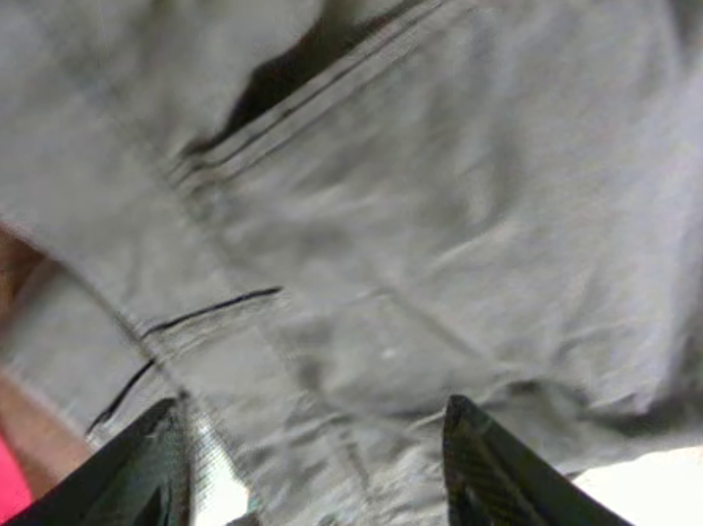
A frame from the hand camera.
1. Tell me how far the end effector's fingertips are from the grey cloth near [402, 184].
approximately 0.122 meters
